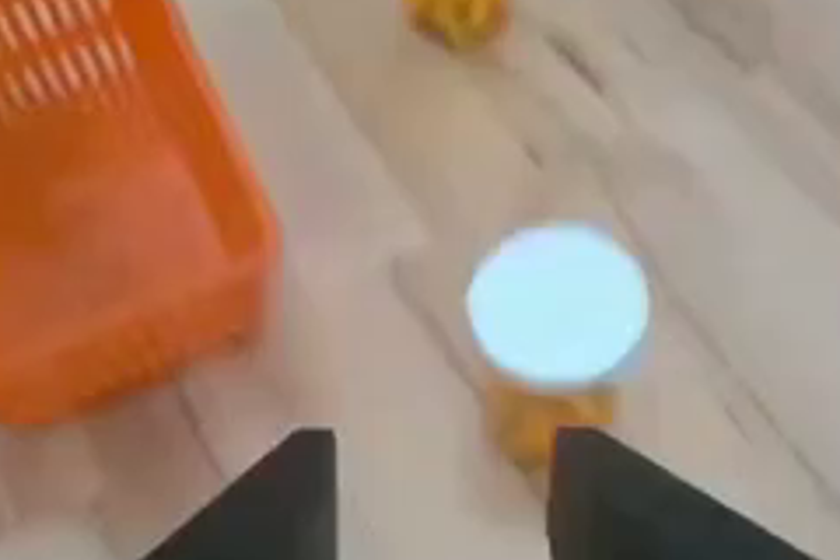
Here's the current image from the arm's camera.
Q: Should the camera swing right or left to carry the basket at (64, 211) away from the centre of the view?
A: right
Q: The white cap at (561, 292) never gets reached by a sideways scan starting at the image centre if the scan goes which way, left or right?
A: left
